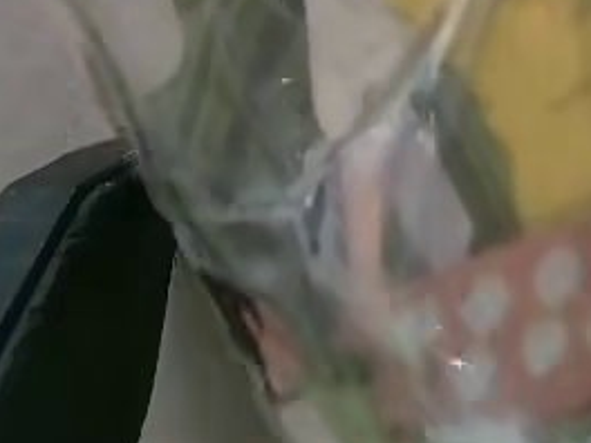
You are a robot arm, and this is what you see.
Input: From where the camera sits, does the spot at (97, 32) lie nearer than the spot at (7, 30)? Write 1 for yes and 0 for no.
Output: 1
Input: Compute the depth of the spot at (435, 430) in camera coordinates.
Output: 6.9 centimetres
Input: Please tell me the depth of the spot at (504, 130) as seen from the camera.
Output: 6.4 centimetres
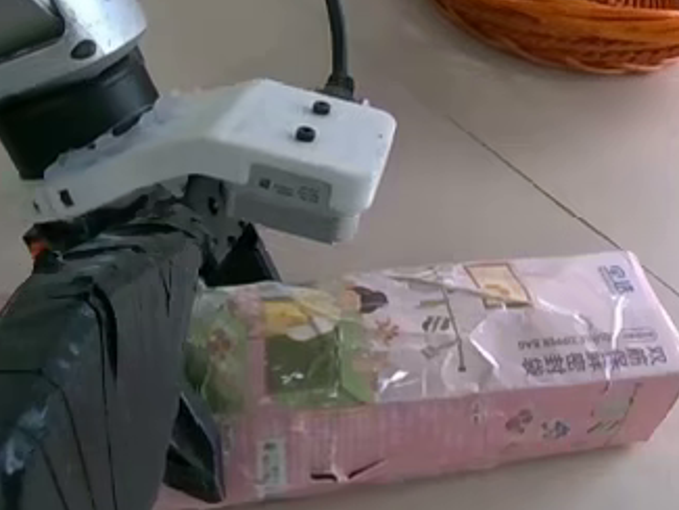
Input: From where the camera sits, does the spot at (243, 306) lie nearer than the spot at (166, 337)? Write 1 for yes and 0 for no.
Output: 0
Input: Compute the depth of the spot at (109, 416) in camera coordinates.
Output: 7.6 centimetres
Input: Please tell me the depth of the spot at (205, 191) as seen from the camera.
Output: 23.8 centimetres
